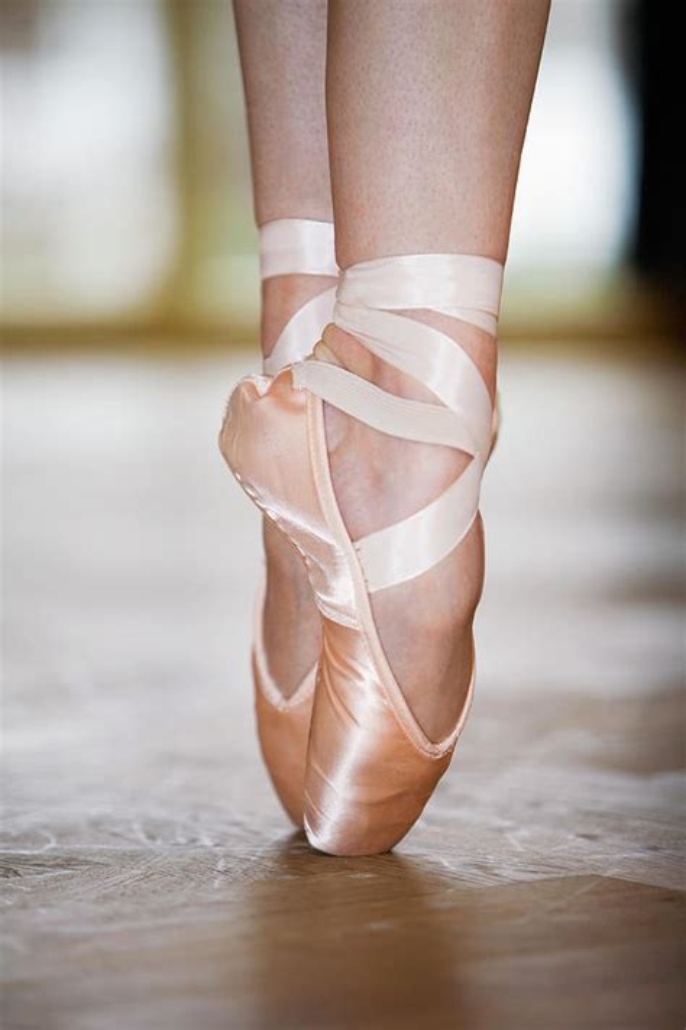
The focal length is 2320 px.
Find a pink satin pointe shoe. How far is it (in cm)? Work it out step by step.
Location: (287, 349)
Opposite edges: (291, 818), (300, 219)
Size in the image = √((300 − 291)² + (818 − 219)²) = 599 px
Real size ≈ 27.0 cm
Depth = focal length × real size ÷ size in the image = 2320 × 27.0 ÷ 599 = 104.6 cm
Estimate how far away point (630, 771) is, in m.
1.08
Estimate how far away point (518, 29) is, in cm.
92.5
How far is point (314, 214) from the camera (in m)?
1.06
